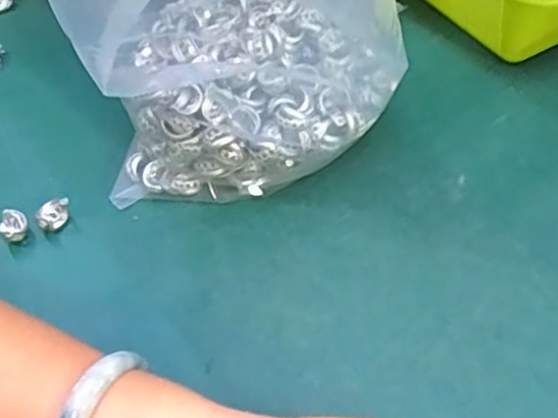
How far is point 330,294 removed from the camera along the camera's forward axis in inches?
13.14

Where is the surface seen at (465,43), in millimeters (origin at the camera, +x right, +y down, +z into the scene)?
(122, -109, 446)

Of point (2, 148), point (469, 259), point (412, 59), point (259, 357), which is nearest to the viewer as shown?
point (259, 357)

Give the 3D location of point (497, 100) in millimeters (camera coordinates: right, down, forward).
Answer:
(134, -67, 418)

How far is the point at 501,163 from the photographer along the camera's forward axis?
0.386 m

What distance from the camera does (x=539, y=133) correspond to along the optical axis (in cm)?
40.1

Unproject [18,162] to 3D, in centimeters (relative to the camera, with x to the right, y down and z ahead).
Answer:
(-15.0, -2.7, 38.8)

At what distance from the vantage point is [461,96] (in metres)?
0.422

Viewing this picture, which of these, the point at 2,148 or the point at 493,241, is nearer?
the point at 493,241

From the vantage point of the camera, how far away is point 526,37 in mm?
413

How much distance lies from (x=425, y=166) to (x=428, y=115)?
1.60 inches

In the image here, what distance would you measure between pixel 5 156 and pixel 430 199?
9.60 inches

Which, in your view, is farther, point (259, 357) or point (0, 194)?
point (0, 194)

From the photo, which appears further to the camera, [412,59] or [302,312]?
[412,59]

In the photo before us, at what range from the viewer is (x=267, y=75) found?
13.46 inches

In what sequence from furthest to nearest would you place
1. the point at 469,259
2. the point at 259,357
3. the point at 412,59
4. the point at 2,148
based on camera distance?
the point at 412,59 > the point at 2,148 > the point at 469,259 > the point at 259,357

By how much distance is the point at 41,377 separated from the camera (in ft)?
0.777

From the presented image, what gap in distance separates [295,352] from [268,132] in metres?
0.105

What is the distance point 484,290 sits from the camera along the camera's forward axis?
335 mm

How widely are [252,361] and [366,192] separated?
0.116 meters

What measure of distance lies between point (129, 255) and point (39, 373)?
4.68 inches

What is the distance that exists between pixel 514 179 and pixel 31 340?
0.871 ft

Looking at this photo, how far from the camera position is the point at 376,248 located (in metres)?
0.351
